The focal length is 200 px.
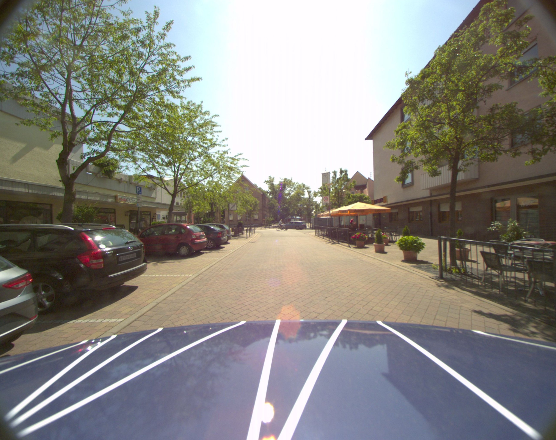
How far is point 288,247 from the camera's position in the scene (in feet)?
38.7

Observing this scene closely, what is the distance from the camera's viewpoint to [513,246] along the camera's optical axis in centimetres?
655

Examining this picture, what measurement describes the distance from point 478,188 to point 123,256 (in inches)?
579

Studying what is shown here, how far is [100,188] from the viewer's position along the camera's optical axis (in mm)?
14185

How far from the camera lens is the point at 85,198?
1106 centimetres

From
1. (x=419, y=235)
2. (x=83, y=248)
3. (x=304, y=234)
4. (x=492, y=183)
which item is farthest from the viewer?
(x=304, y=234)

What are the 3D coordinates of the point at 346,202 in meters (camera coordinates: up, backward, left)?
(2.00, -22.72, -7.99)

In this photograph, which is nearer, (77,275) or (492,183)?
(77,275)

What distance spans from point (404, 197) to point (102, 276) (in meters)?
21.0

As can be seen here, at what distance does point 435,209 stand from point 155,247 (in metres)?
17.6

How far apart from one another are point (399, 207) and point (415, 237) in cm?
530

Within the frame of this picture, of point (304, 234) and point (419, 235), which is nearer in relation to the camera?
point (419, 235)

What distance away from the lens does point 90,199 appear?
11.3 meters

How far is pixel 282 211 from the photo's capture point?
172 ft

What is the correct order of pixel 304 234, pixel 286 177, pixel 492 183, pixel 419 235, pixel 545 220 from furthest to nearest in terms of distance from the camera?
pixel 286 177
pixel 304 234
pixel 419 235
pixel 492 183
pixel 545 220

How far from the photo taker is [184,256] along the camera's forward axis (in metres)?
8.55

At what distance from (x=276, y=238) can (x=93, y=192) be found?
14.0m

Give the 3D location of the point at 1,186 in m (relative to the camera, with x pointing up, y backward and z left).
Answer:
(1.31, -7.74, 10.78)

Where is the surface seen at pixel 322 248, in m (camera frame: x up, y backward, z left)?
(-1.67, -11.72, -2.71)

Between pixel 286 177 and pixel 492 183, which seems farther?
pixel 286 177

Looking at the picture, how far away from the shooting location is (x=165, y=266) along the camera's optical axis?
7.72 metres

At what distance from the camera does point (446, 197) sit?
42.5ft

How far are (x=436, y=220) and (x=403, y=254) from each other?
10.1 meters
